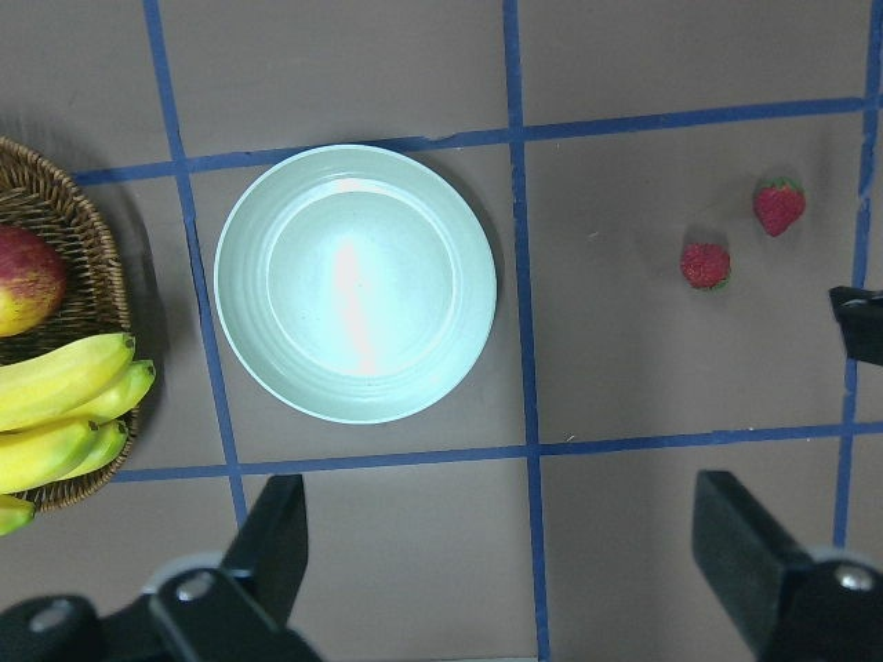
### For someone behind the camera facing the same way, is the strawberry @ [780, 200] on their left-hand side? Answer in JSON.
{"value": "no"}

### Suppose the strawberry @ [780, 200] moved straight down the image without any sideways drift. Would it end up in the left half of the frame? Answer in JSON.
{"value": "no"}

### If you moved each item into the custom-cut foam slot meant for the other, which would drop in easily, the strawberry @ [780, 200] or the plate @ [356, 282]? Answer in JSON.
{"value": "the strawberry"}

